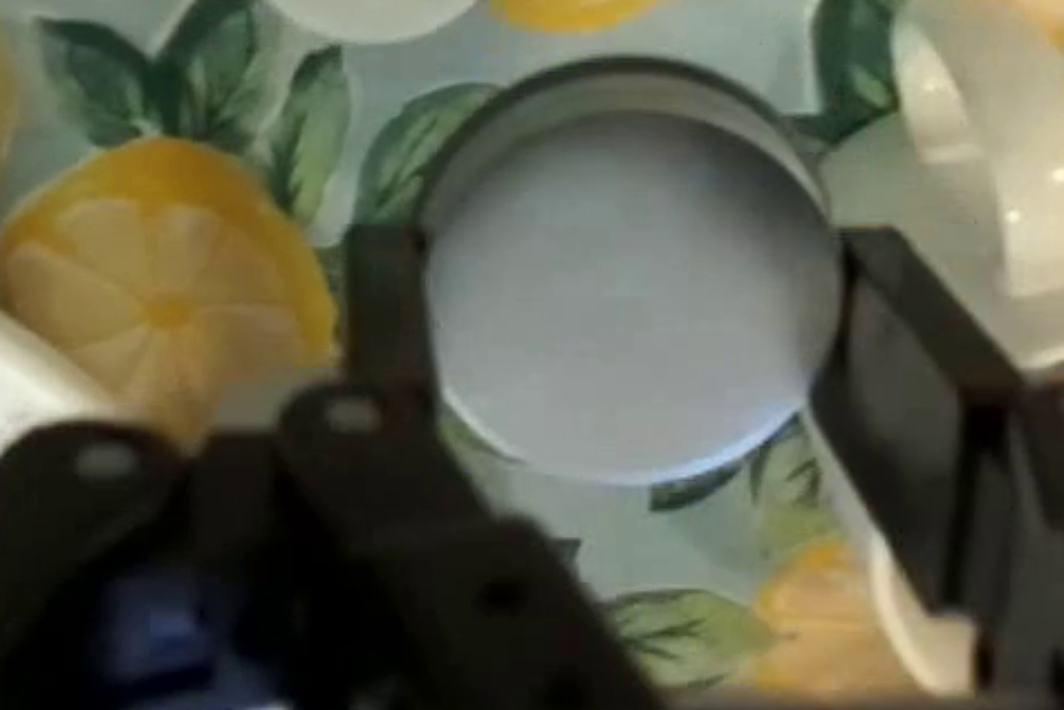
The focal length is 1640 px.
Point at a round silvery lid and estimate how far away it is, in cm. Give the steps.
Position in the image: (632, 243)
Edges: (606, 63), (660, 481)
Span in pixels = sqrt((660 - 606)^2 + (481 - 63)^2) = 421 px
Actual span: about 4.3 cm
Depth = focal length * actual span / span in pixels = 1640 * 4.3 / 421 = 16.8 cm
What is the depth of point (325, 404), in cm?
12.6
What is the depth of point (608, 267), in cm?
16.6
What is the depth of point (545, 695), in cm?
8.9
